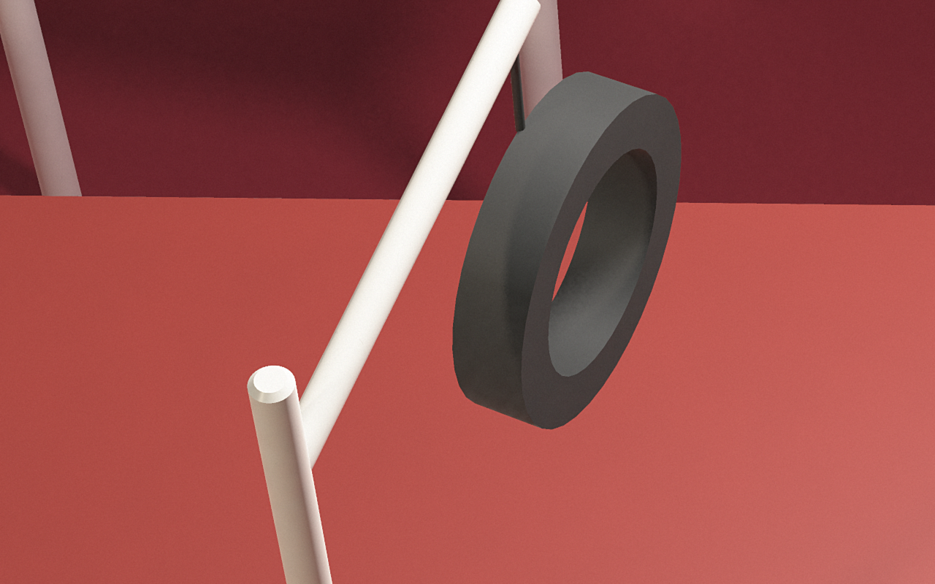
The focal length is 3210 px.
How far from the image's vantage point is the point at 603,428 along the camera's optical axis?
4.150 ft

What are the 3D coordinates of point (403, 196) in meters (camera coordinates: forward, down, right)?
(0.926, -0.028, -0.018)

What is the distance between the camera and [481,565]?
1.226 metres

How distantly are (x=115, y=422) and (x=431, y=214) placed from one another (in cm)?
39.2

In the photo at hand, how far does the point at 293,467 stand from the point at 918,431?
42.4 centimetres

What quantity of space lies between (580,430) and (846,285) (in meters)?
0.129

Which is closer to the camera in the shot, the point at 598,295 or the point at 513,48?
the point at 513,48

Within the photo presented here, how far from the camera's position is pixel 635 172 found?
1.037 metres

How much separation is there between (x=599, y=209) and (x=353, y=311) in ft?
0.535

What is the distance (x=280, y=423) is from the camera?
876 millimetres

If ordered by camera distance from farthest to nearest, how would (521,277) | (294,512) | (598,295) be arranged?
(598,295), (521,277), (294,512)

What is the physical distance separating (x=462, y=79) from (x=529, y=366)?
0.099m

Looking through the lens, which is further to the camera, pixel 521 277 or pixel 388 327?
pixel 388 327

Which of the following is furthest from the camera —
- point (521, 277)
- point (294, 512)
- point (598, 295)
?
point (598, 295)

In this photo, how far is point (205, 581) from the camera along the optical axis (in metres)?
1.231

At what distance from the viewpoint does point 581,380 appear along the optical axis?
1032 millimetres

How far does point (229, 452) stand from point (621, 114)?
1.115ft

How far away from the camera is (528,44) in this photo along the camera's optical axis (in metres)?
2.073

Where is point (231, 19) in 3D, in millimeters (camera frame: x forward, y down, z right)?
(2498, -212, -184)

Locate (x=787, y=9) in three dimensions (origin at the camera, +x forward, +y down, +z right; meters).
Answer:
(2.459, -0.216, 0.245)

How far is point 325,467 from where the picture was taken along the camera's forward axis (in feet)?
4.141

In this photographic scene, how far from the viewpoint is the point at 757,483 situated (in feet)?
4.073
